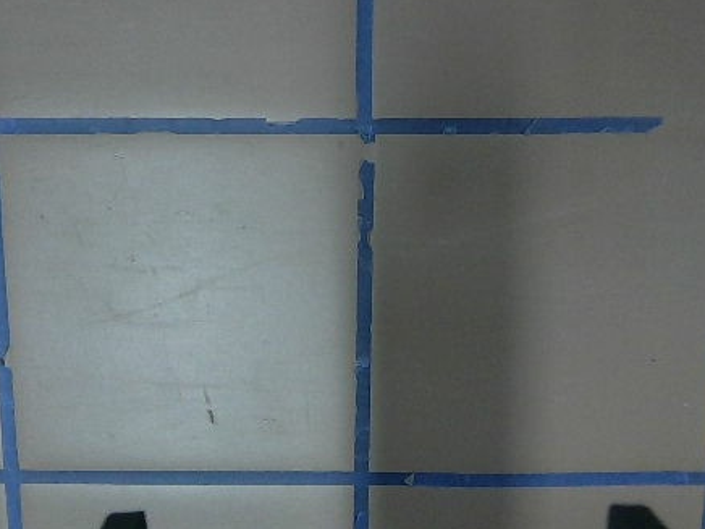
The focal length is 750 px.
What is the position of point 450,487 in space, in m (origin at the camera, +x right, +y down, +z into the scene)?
(0.068, 0.155, 0.526)

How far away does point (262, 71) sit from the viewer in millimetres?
464

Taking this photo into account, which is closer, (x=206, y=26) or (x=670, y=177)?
(x=206, y=26)

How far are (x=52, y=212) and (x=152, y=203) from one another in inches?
2.59

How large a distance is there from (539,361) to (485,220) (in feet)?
0.339

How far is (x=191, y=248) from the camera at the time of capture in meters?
0.485

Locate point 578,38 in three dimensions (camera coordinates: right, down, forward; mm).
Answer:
(139, -140, 468)

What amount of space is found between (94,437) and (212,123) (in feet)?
0.754

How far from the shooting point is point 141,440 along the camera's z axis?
1.674 feet

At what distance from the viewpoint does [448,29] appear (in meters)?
0.464

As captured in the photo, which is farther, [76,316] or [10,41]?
[76,316]

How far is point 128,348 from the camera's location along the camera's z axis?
0.497 meters

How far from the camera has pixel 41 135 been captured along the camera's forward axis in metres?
0.466

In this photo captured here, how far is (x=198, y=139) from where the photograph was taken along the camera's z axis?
1.544ft

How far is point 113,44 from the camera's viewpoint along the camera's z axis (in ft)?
1.497

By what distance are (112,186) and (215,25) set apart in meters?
0.122

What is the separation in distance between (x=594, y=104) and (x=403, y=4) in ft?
0.445

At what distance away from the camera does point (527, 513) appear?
533 mm

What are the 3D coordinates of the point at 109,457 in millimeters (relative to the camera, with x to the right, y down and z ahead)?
(-168, 133, 512)

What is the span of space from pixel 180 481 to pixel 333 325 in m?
0.155
